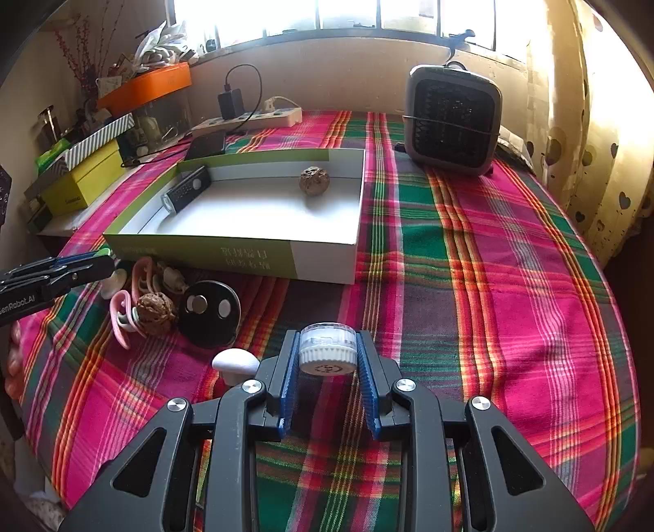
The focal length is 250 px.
From the small grey heater at (453, 108) to the white cap at (328, 346) it is 279 millimeters.
The photo places the small grey heater at a depth of 209 millimeters.
The white cap at (328, 346) has a width of 25 millimeters.
The depth of the white cap at (328, 346) is 105 millimeters.
